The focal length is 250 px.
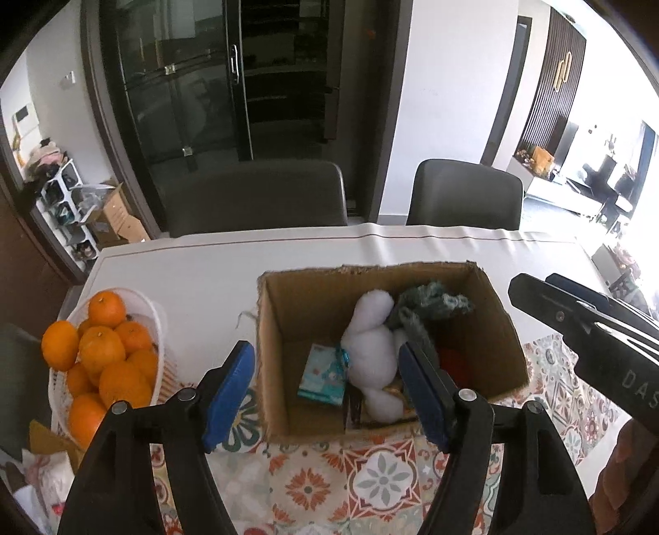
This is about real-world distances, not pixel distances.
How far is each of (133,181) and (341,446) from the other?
1.67 metres

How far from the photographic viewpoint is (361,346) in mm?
247

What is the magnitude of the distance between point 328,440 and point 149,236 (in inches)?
70.42

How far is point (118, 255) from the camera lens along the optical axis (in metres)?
0.43

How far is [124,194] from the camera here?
43.87 inches

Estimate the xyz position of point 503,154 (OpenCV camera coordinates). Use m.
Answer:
(1.936, -1.371, 2.009)

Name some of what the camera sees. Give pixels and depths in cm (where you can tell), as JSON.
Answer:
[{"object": "patterned tablecloth", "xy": [370, 480], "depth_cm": 23.3}, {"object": "teal packet", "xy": [323, 373], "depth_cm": 28.0}, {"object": "cardboard box", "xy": [272, 329]}, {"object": "white plush toy", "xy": [372, 349], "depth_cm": 24.6}]

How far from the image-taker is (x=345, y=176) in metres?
1.56

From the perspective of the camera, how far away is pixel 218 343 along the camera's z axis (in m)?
0.34

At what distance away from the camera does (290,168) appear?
43.0 cm

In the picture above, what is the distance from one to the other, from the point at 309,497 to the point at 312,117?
3207mm

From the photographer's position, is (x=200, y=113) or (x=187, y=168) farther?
(x=187, y=168)

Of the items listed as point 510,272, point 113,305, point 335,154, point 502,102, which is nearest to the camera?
point 113,305

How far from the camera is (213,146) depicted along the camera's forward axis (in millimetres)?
1139

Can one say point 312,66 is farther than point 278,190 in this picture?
Yes

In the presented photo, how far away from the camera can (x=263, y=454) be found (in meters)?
0.25

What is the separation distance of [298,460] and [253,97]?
3.18 meters

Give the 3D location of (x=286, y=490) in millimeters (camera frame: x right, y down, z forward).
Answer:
(-48, 253, 224)
